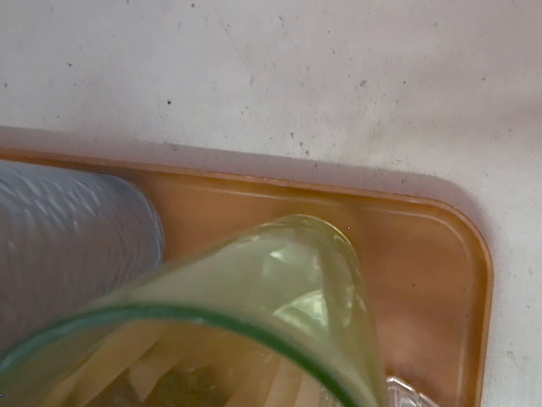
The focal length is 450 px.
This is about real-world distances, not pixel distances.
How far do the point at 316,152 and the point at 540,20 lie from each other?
0.410 ft

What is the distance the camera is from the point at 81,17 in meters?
0.257

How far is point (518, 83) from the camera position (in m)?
0.193

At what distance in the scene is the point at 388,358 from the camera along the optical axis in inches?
8.58

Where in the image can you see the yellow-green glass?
(159, 398)

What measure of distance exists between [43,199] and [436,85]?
165 mm

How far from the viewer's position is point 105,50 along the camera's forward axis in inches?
10.00

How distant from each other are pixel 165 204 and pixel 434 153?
13.6cm

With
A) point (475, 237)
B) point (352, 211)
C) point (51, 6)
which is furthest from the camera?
point (51, 6)

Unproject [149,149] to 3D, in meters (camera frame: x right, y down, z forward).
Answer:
(-0.057, -0.026, 0.250)

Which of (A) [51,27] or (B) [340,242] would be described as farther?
(A) [51,27]

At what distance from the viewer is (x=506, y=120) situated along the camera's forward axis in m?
0.196

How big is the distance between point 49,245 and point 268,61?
0.393ft

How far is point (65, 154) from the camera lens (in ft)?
0.861

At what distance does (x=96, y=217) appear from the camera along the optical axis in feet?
0.656

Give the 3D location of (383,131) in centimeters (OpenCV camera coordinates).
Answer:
(5.6, -3.3, 21.4)

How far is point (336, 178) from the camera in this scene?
8.77 inches

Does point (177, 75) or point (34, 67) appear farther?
point (34, 67)
